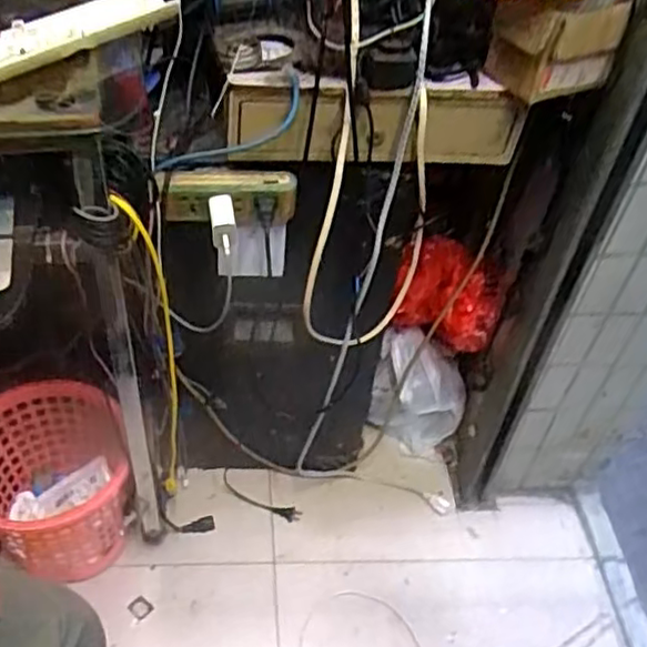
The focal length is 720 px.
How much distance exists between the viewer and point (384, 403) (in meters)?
1.373

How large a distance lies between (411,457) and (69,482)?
635 millimetres

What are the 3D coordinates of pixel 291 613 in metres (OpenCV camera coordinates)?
(-0.055, 0.483, 1.144)

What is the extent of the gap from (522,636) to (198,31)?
1.040 metres

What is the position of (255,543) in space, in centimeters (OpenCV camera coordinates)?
(-12.2, 39.2, 122.8)

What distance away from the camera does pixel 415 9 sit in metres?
0.805

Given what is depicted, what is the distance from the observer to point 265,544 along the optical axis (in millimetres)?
1230

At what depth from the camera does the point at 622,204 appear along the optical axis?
3.066 feet

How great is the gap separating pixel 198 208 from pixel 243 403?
1.317ft

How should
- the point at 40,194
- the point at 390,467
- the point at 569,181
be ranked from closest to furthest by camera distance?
the point at 40,194 → the point at 569,181 → the point at 390,467

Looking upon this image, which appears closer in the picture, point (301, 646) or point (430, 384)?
point (301, 646)

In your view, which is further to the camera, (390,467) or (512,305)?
(390,467)

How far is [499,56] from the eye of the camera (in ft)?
2.691

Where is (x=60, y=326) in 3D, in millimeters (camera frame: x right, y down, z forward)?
(-375, 7, 992)

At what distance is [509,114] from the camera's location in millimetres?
868

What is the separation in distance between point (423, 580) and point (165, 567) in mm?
444

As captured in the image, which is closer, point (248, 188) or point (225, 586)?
point (248, 188)

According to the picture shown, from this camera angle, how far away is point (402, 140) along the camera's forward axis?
86.3 centimetres

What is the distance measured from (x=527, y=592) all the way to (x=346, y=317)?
61.6cm

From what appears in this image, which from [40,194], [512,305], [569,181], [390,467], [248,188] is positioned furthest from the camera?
[390,467]

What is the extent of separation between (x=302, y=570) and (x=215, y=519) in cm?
18.1

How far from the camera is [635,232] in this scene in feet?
3.164

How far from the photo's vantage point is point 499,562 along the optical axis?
128.0 cm
